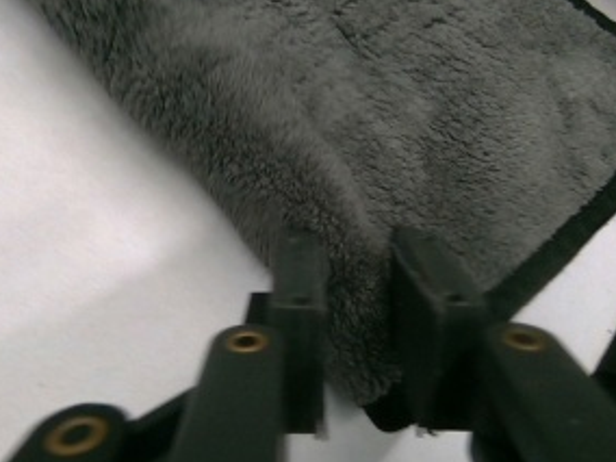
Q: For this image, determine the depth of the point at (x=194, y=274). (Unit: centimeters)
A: 11.9 centimeters, roughly.
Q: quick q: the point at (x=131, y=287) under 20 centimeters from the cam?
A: yes
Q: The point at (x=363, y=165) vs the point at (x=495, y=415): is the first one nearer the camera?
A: no
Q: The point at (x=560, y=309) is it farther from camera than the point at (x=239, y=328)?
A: yes
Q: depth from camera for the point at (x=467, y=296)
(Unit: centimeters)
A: It's about 7.7 centimeters away.
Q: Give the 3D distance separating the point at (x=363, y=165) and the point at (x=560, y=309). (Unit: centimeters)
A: Somewhere around 7.4 centimeters.
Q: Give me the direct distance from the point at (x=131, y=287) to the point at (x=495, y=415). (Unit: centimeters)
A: Estimated: 8.6 centimeters.
